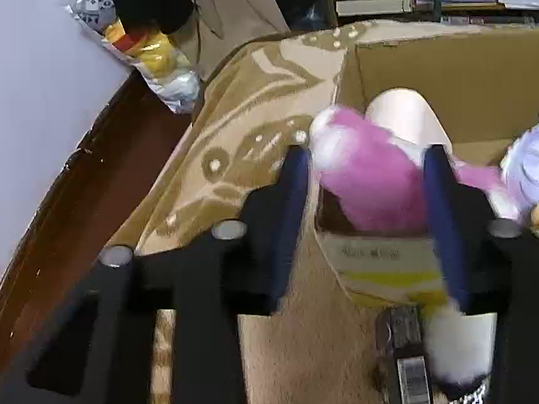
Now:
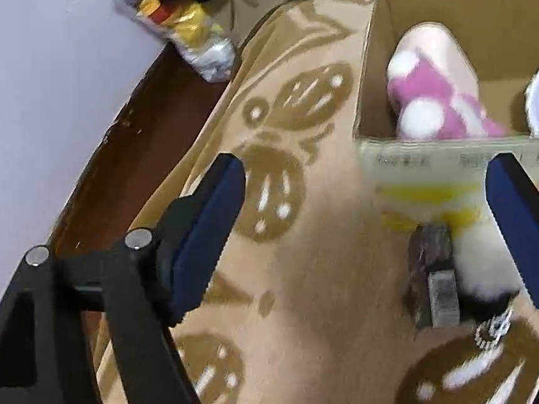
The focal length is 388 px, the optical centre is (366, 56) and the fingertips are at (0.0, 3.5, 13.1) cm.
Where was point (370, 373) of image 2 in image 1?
out of view
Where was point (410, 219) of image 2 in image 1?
[377, 297]
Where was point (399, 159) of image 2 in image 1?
[366, 249]
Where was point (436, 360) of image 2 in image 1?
out of view
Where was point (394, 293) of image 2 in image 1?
[361, 367]
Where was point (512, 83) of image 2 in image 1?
[487, 145]
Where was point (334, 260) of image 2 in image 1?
[298, 328]
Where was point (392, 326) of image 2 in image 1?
[360, 400]
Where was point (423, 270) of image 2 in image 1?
[392, 353]
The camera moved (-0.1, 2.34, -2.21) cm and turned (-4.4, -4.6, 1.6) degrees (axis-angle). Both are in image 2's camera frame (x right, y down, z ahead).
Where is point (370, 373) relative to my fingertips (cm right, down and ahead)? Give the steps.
Match in image 1: out of view, so can't triangulate
Depth ~ 18.4 cm
Right of the camera ~ 0.3 cm
Down from the camera ~ 20.0 cm
Offset = (right, down, depth) - fingertips = (0.3, 20.0, 18.4) - (0.0, 3.5, 13.1) = (0.3, 16.5, 5.3) cm
Between the fingers? no
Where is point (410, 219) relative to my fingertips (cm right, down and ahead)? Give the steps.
Match in image 1: (377, 297)
Lens distortion: too large to triangulate
Depth ~ 23.1 cm
Right of the camera ~ 2.8 cm
Down from the camera ~ 10.4 cm
Offset = (right, down, depth) - fingertips = (2.8, 10.4, 23.1) - (0.0, 3.5, 13.1) = (2.8, 6.9, 10.0) cm
Between the fingers? no
